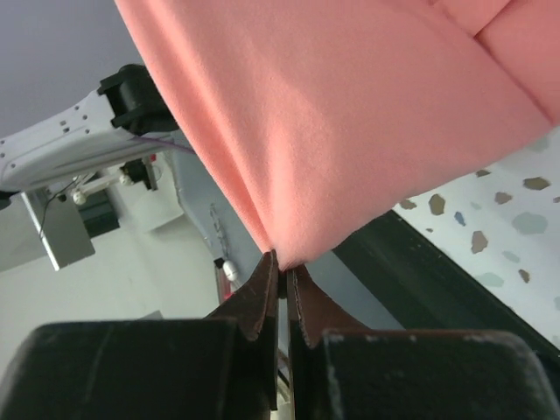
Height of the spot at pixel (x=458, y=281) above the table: 0 inches
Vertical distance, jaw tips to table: 6 inches
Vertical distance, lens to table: 9 inches
